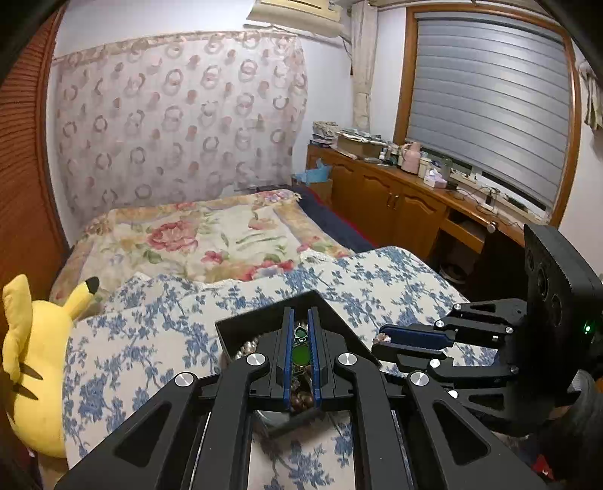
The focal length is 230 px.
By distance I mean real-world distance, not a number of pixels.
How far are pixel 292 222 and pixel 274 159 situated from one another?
1.156m

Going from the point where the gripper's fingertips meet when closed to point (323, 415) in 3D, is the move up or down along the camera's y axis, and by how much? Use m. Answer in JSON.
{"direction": "down", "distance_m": 0.135}

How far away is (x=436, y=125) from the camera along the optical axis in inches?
54.82

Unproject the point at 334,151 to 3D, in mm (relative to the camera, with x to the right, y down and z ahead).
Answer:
(293, -912, 1865)

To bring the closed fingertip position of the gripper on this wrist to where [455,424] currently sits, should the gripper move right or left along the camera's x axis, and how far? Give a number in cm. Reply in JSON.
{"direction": "right", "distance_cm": 4.7}

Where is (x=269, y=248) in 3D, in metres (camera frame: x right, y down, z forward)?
(-0.132, -0.034, 0.956)

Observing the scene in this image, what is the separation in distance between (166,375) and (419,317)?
37.3 cm

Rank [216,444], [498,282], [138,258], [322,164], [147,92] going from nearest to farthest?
1. [216,444]
2. [498,282]
3. [138,258]
4. [147,92]
5. [322,164]

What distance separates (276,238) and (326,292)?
691 millimetres

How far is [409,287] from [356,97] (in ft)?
6.836

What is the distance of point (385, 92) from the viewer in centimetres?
160.8

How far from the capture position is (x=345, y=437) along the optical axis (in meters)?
0.184

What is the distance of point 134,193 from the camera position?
5.041 ft

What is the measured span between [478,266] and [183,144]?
208.1cm

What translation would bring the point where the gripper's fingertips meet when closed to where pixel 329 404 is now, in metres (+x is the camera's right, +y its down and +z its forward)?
(0.010, 0.014, -0.065)

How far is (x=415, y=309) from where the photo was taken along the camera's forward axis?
0.347 m

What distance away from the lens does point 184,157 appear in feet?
5.356

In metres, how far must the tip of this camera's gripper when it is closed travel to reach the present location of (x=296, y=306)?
0.149

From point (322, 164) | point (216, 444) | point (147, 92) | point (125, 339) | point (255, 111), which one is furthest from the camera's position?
point (322, 164)

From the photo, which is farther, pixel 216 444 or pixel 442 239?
pixel 442 239

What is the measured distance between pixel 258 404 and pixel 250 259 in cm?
83.4

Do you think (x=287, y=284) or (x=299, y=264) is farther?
(x=299, y=264)

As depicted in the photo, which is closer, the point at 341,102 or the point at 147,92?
the point at 147,92

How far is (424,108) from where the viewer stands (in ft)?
4.640

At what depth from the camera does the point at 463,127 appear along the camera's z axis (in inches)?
47.25

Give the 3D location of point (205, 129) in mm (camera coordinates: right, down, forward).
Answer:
(-788, -1053, 1595)

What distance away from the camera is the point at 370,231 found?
1.713 m
